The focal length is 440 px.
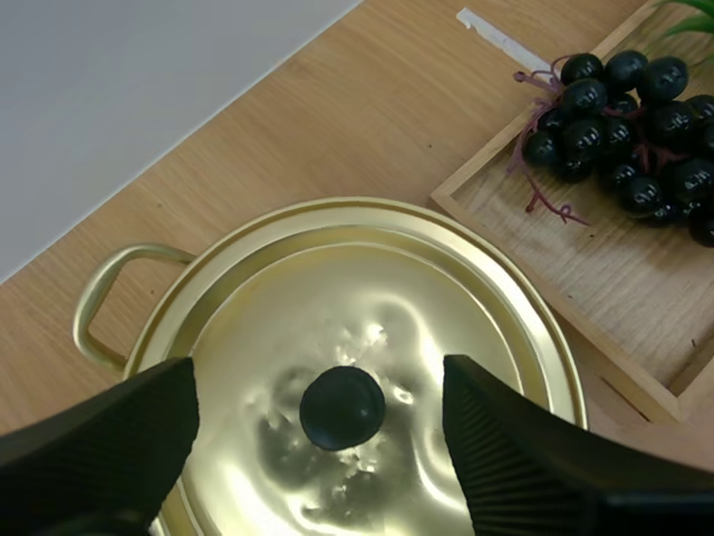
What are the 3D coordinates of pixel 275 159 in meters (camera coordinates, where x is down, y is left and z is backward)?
(-0.067, 0.057, -0.276)

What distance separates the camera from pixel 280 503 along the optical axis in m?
0.152

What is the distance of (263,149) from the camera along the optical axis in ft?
0.914

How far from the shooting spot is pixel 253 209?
0.875 ft

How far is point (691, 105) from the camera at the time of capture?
21.5cm

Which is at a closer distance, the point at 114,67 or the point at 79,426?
the point at 79,426

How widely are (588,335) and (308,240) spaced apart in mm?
143

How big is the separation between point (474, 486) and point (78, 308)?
15.0cm

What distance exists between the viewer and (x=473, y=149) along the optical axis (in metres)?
0.270

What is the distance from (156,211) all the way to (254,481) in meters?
0.184

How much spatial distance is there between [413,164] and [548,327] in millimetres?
141

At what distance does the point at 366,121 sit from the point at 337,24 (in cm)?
8.4

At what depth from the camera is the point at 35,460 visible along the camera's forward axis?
0.061m

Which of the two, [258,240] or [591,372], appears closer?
[258,240]

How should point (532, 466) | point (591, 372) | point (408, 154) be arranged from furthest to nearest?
1. point (408, 154)
2. point (591, 372)
3. point (532, 466)

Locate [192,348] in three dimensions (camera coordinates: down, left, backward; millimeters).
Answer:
(34, 69, -174)

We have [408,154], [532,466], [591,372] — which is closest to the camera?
[532,466]

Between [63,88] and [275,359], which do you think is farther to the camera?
[63,88]

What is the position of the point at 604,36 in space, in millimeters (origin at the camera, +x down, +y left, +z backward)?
(-154, -161, -289)

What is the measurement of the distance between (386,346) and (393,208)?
0.057m

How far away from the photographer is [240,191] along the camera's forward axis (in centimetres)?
27.1

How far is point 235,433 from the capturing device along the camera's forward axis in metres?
0.161

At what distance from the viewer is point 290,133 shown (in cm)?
28.1
